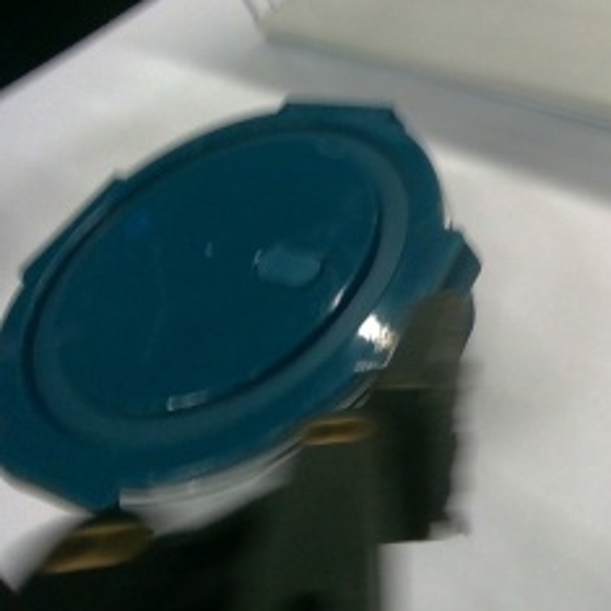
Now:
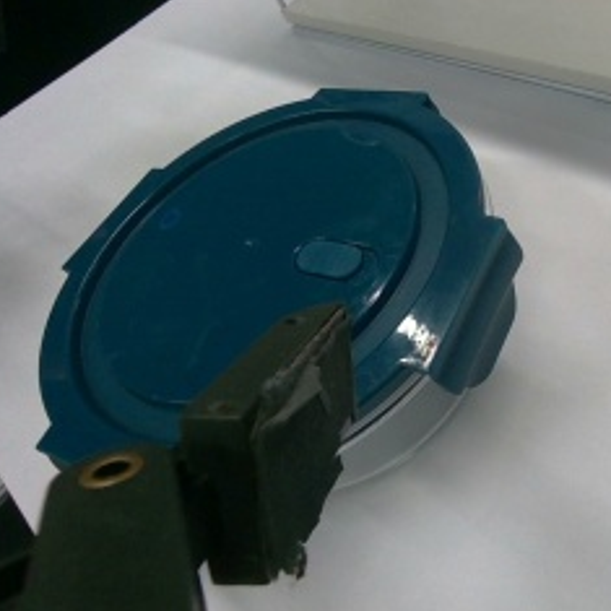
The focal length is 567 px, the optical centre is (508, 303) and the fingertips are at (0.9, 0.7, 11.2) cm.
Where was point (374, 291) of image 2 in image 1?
[332, 300]
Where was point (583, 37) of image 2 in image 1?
[551, 55]
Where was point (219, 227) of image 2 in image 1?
[180, 234]
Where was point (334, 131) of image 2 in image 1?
[299, 143]
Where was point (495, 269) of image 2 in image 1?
[452, 279]
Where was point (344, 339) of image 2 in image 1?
[298, 346]
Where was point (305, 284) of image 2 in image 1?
[262, 291]
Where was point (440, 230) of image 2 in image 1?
[399, 241]
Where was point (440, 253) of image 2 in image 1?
[398, 263]
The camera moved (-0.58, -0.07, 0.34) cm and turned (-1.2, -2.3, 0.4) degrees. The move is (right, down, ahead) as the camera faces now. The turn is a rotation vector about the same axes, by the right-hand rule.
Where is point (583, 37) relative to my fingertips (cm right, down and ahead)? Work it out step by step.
Same point in image 1: (551, 55)
Lens distortion: small, but the shift is too small to rely on once the turn is undone
Depth ~ 29.3 cm
Right of the camera = (x - centre x) * depth / focal length = (583 - 508) * 29.3 / 567 = 3.9 cm
Down from the camera = (y - centre y) * depth / focal length = (37 - 303) * 29.3 / 567 = -13.7 cm
From the fingertips = (right, down, depth) - fingertips = (3.9, -13.7, 29.3) - (0.9, 0.7, 11.2) = (3.0, -14.4, 18.1) cm
If I closed now, would that point be between the fingertips? no
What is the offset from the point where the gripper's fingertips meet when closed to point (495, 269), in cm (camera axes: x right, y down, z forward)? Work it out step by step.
Same point in image 1: (452, 279)
Lens distortion: small
With the camera's turn undone = (452, 279) rotated by (1.2, 2.3, -0.4) degrees = (475, 267)
Parallax in x = 475 - 495 = -20 px
Pixels from centre = 475 - 508 = -33 px
Depth = (focal length * move right - pixels from centre * move ahead) / parallax = (567 * (-0.58) - (-33) * 0.34) / (-20) = (-328.86 - (-11.22)) / (-20) = -317.64 / (-20) = 15.9 cm
Right of the camera = (x - centre x) * depth / focal length = (495 - 508) * 15.9 / 567 = -0.4 cm
Down from the camera = (y - centre y) * depth / focal length = (269 - 303) * 15.9 / 567 = -1.0 cm
From the fingertips = (right, down, depth) - fingertips = (-0.4, -1.0, 15.9) - (0.9, 0.7, 11.2) = (-1.3, -1.7, 4.7) cm
If I closed now, would that point be between the fingertips? no
